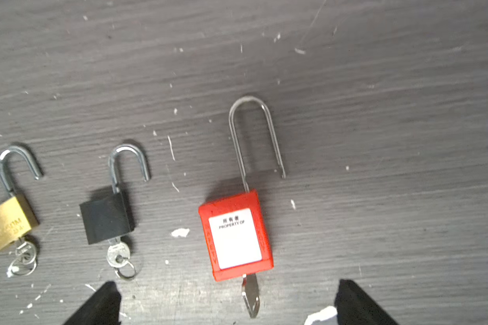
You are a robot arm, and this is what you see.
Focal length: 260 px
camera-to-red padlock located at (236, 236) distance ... 6 inches
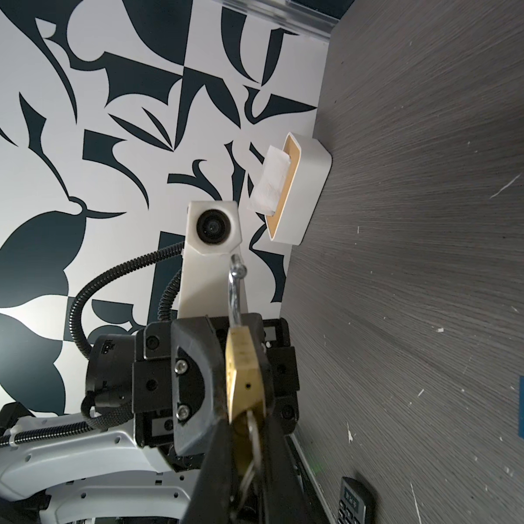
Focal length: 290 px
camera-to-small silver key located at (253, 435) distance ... 3 inches
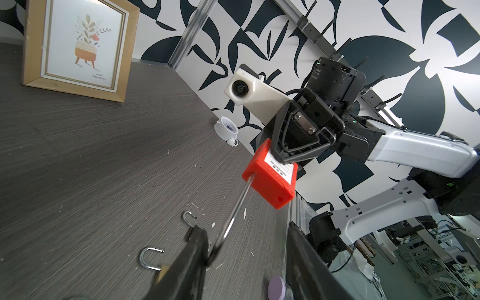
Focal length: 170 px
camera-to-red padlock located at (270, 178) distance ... 5 inches
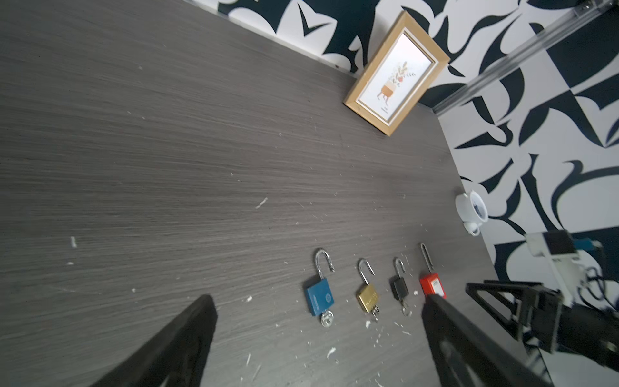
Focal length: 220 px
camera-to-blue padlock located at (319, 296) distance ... 12 inches
